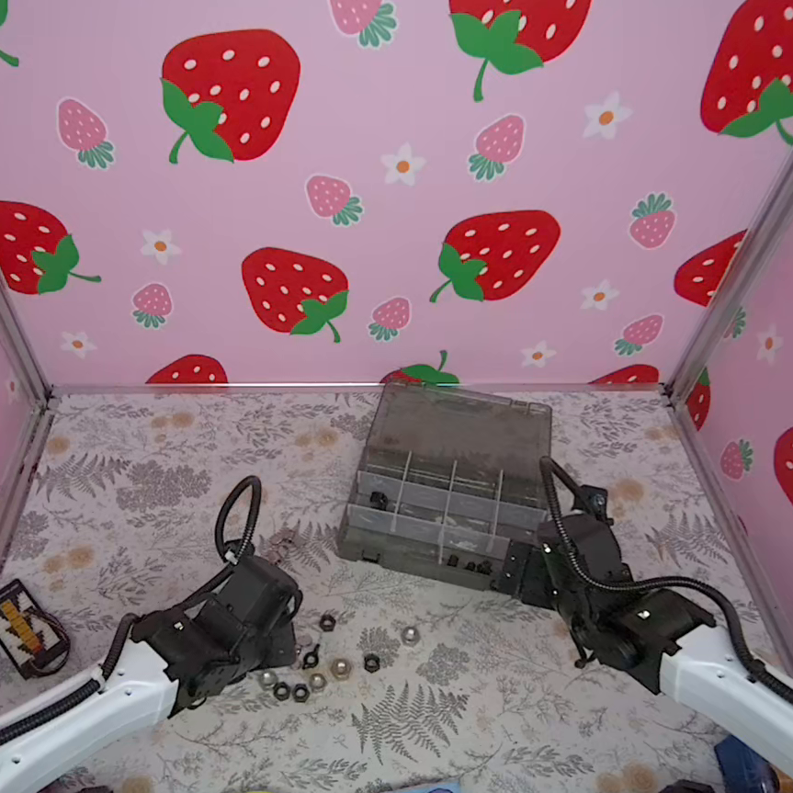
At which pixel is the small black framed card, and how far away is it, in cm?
(18, 624), 92.6 cm
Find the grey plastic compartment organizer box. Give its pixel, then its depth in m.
(457, 462), 1.149 m
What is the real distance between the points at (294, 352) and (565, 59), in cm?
59.8
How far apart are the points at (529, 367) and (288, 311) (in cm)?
45.7
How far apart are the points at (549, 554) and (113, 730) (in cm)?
42.3
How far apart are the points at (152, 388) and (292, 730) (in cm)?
68.9
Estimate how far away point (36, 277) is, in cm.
108.9
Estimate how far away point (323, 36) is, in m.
0.828
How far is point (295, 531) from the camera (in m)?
1.038
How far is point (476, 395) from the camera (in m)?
1.229
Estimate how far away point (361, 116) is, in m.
0.902
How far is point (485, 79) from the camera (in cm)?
86.2
